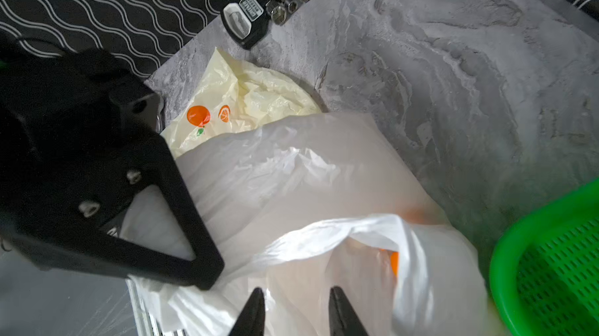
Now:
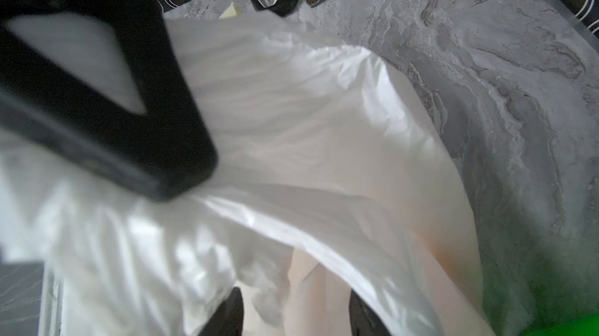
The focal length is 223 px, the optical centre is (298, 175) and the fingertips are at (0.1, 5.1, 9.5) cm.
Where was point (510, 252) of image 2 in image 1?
[481, 187]
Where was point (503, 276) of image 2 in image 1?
[477, 207]
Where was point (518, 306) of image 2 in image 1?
[494, 229]
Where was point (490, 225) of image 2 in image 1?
[462, 170]
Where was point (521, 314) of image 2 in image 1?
[497, 235]
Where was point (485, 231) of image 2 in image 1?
[458, 175]
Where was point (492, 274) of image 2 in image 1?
[469, 208]
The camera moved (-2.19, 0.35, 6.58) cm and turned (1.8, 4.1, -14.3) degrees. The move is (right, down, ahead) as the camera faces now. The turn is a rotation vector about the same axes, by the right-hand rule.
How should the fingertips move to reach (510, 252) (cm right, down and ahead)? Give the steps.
Same point in image 1: (481, 187)
Lens distortion: small
Without the rotation = (481, 187) rotated by (-1.8, -4.1, 14.3) degrees = (448, 234)
Disparity in x = 448 - 510 = -62 px
Pixels from centre = 448 - 298 = 150 px
Depth = (focal length * move right - pixels from centre * move ahead) / disparity = (223 * (-2.19) - 150 * 6.58) / (-62) = (-488.37 - 987) / (-62) = -1475.37 / (-62) = 23.8 cm
Right of the camera: about 22.8 cm
Down from the camera: about 7.7 cm
Offset = (right, down, depth) - fingertips = (22.8, 7.7, 23.8) - (0.1, 5.1, 9.5) = (22.7, 2.6, 14.3) cm
Between the fingers? no
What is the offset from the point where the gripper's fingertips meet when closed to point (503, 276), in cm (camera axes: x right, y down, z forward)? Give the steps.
Same point in image 1: (477, 207)
Lens distortion: small
Without the rotation = (477, 207) rotated by (-1.8, -4.1, 14.3) degrees = (440, 252)
Disparity in x = 440 - 503 = -63 px
Pixels from centre = 440 - 298 = 142 px
Depth = (focal length * move right - pixels from centre * move ahead) / disparity = (223 * (-2.19) - 142 * 6.58) / (-63) = (-488.37 - 934.36) / (-63) = -1422.73 / (-63) = 22.6 cm
Right of the camera: about 20.9 cm
Down from the camera: about 9.6 cm
Offset = (right, down, depth) - fingertips = (20.9, 9.6, 22.6) - (0.1, 5.1, 9.5) = (20.8, 4.5, 13.1) cm
Between the fingers? no
